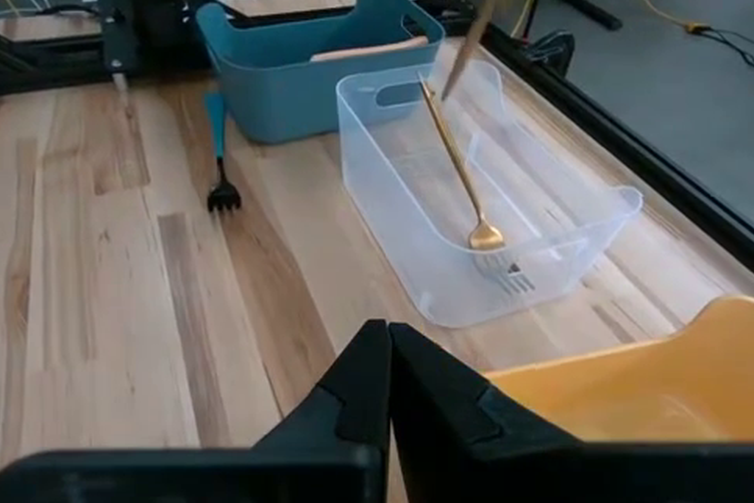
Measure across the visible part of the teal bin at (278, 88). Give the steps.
Actual size ≈ 19.0 cm
Edges: (219, 76), (438, 49)
Size in the image = √((438 − 219)² + (76 − 49)²) = 221 px
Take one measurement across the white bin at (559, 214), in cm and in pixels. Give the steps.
Actual size ≈ 22.4 cm
Edges: (337, 85), (571, 288)
Size in the image = √((571 − 337)² + (288 − 85)²) = 310 px
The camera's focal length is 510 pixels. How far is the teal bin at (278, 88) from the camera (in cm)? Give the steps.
Distance from the camera = focal length × actual size / size in the image = 510 × 19.0 / 221 = 43.8 cm
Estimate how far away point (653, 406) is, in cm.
29.1
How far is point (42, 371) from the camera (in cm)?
29.4
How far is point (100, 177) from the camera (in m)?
0.416
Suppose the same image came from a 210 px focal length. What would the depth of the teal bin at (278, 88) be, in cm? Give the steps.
Distance from the camera = focal length × actual size / size in the image = 210 × 19.0 / 221 = 18.1 cm
